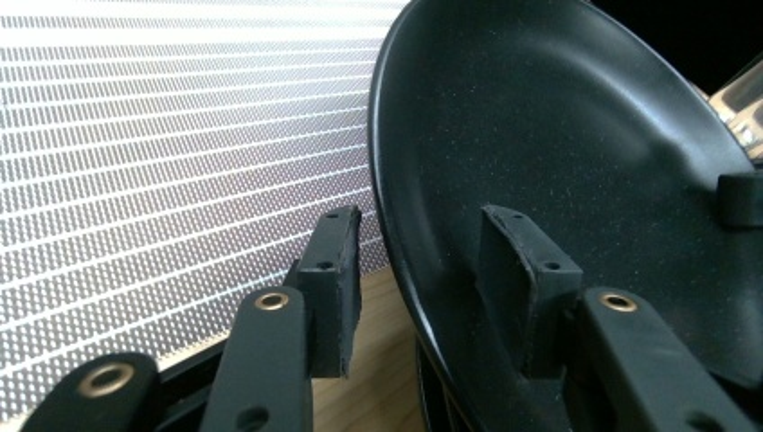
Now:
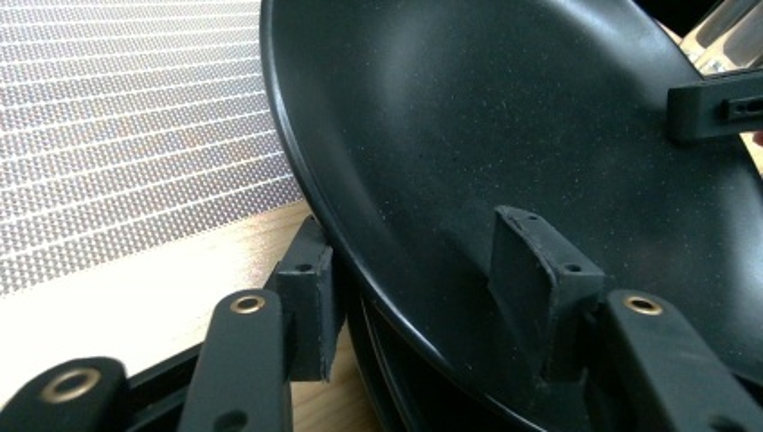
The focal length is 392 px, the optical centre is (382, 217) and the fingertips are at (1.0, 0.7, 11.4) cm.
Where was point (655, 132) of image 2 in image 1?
[705, 214]
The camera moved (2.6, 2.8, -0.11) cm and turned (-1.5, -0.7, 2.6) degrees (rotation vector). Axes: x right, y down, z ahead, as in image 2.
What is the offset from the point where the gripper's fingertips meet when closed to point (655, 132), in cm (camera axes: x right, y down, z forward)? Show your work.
In image 1: (705, 214)
Lens distortion: small
Corrected for the turn = (705, 214) rotated by (1.5, 0.7, -2.6) degrees = (713, 189)
Parallax in x = 713 - 655 = 58 px
Pixels from centre = 713 - 382 = 331 px
Depth = (focal length * move right - pixels from centre * move ahead) / parallax = (392 * 2.6 - 331 * (-0.11)) / 58 = (1019.2 - (-36.41)) / 58 = 1055.61 / 58 = 18.2 cm
Right of the camera: about 12.8 cm
Down from the camera: about -4.0 cm
Offset = (right, down, depth) - fingertips = (12.8, -4.0, 18.2) - (1.0, 0.7, 11.4) = (11.8, -4.7, 6.8) cm
Between the fingers? no
